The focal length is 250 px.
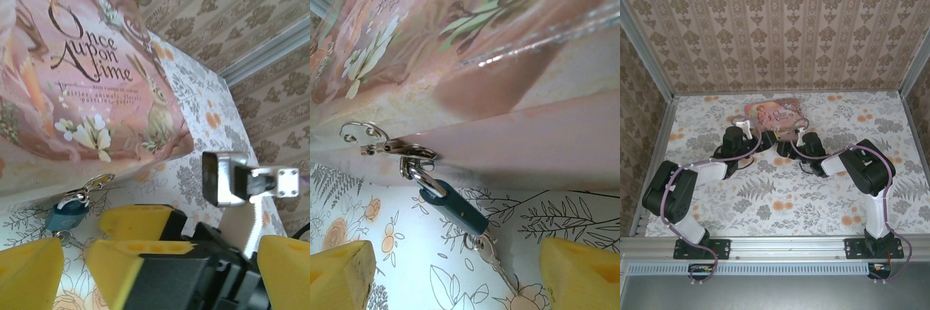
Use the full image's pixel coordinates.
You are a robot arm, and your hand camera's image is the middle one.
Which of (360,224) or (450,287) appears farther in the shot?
(360,224)

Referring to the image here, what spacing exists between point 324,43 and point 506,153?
0.465 feet

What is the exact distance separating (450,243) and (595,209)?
0.248ft

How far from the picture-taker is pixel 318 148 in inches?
4.92

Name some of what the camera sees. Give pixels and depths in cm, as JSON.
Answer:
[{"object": "pink tin", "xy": [536, 129], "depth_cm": 6.4}, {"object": "key", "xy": [491, 258], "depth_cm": 12.0}, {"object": "padlock", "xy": [456, 208], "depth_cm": 10.0}]

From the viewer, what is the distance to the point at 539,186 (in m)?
0.11

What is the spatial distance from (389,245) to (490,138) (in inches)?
5.13

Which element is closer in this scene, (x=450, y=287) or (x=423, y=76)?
(x=423, y=76)

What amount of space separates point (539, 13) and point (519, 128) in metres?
0.03

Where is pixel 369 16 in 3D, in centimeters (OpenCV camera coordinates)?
(-4.2, -6.1, 10.8)

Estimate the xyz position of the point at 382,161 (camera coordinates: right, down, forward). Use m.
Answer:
(-0.041, 0.003, 0.124)

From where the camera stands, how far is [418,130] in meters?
0.08

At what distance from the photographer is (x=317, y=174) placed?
0.993 ft

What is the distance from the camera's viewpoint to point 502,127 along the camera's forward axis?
0.07 metres

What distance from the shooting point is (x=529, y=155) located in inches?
3.19

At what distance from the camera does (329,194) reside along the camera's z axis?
0.853 feet

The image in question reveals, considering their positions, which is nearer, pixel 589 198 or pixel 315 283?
pixel 315 283

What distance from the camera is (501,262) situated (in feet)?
0.38
